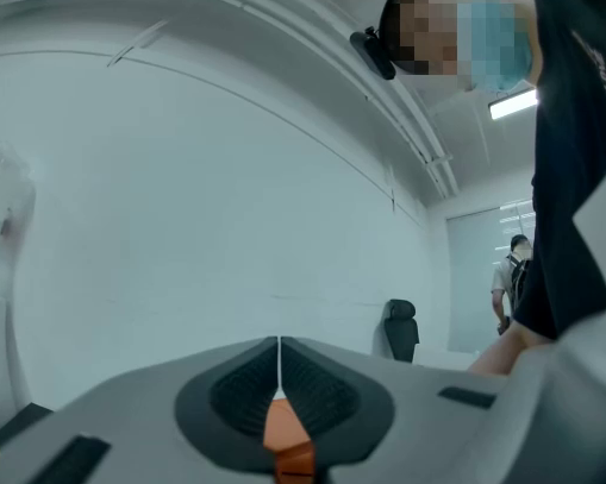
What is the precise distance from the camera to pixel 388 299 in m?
1.44

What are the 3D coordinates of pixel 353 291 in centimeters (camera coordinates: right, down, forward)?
(33.4, 32.8, 115.3)

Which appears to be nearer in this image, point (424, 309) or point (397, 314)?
point (397, 314)

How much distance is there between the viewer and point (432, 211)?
259.2cm

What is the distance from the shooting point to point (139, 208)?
1.667ft

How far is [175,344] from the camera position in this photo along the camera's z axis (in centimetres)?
50.9

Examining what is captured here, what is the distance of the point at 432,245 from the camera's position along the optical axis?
246.6 cm

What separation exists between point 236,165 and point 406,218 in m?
1.95

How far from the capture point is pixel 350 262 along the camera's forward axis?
1182mm

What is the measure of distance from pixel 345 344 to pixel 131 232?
1261 mm

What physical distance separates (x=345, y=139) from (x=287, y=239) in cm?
115.7

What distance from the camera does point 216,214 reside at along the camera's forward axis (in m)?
0.70

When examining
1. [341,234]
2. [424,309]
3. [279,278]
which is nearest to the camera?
[279,278]

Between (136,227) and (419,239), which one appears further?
(419,239)

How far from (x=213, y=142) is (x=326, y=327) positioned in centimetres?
114.5

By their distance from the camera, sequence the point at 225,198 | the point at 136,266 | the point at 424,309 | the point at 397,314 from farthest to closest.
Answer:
the point at 424,309 > the point at 397,314 > the point at 225,198 > the point at 136,266

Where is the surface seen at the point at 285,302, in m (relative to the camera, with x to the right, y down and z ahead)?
(-0.083, 0.293, 0.830)

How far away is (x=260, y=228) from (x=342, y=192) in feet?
2.36

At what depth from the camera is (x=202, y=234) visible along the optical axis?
65.1 centimetres

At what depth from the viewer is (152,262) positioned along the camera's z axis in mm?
517

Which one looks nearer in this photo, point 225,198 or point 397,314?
point 225,198

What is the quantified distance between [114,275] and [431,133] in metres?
2.57

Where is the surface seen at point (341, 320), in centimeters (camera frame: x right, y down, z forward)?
(24.1, 48.0, 104.5)
